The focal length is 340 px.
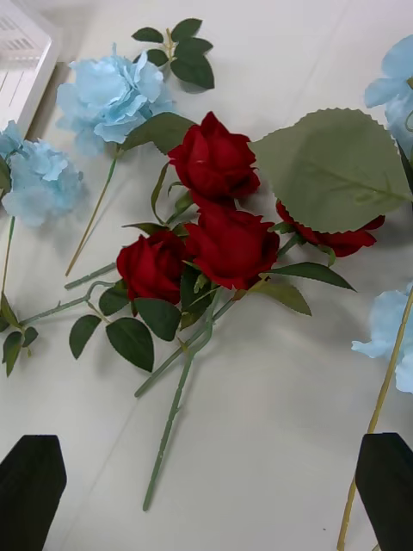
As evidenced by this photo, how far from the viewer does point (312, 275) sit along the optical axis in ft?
0.799

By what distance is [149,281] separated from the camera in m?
0.324

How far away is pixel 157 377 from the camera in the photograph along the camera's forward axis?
0.364 metres

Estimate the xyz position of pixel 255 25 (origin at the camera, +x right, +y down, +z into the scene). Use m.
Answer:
(0.063, -0.301, 0.400)

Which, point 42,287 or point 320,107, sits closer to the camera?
point 320,107

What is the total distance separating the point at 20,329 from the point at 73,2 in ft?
1.984

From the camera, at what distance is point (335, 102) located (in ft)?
1.083

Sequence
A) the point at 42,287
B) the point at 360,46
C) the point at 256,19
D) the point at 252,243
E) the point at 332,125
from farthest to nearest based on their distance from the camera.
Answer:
the point at 42,287 → the point at 256,19 → the point at 360,46 → the point at 252,243 → the point at 332,125

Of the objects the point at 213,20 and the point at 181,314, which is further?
the point at 213,20

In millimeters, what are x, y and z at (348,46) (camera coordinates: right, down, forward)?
(147, -232, 336)

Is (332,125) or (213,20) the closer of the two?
(332,125)

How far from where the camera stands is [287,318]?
0.310m

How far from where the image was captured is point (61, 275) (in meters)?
0.477

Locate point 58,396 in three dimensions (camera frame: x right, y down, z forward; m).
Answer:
(-0.185, 0.154, 0.431)

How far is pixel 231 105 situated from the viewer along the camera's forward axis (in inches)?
15.44

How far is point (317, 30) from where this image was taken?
357 millimetres

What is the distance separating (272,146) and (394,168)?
0.081 m

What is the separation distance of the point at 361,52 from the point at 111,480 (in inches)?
20.16

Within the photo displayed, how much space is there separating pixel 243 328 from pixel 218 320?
2.9 centimetres

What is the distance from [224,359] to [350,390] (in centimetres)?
11.5

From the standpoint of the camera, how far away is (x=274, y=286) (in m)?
0.296

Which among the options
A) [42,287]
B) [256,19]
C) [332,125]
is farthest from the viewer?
[42,287]

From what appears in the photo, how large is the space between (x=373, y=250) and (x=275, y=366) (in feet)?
0.434
